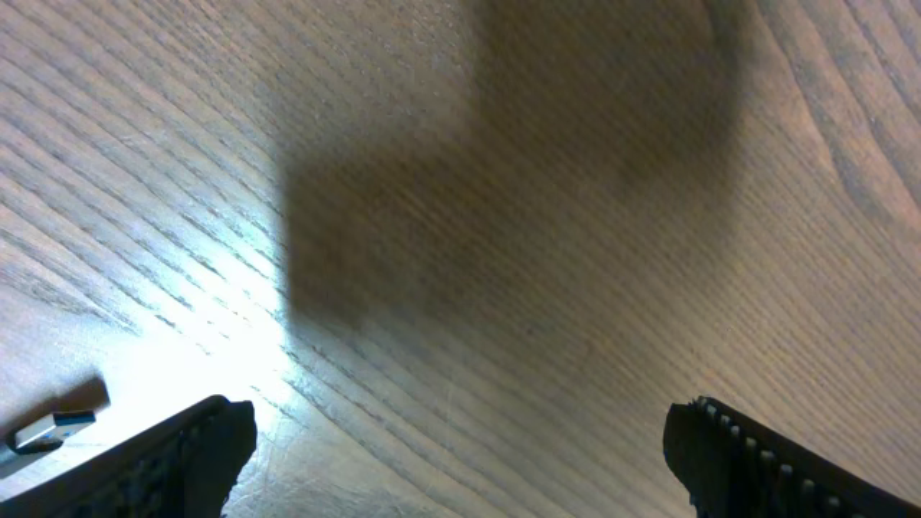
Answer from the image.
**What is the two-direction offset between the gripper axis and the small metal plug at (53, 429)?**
119 mm left / 32 mm down

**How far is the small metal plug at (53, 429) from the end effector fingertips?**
126 mm

